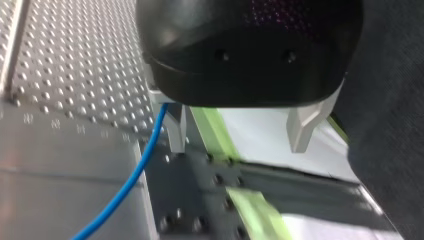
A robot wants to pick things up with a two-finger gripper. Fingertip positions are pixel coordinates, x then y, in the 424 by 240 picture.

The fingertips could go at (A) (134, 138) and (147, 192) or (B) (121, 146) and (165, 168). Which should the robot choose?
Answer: B

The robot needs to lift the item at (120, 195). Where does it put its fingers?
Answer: [[108, 157], [164, 189]]

